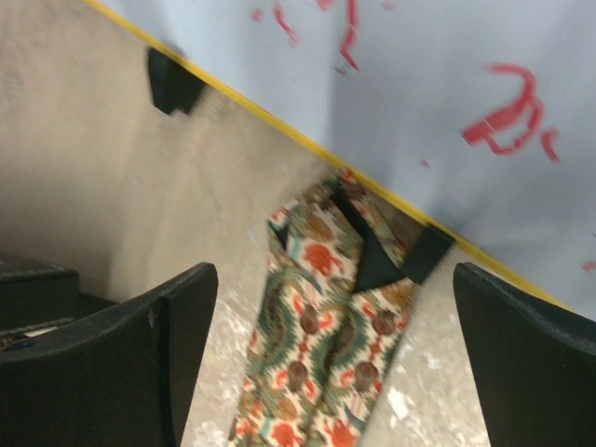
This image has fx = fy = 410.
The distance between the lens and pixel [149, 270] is 25.7 cm.
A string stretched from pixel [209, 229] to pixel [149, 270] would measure 5.2 cm.
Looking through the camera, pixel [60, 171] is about 28.0 cm away.
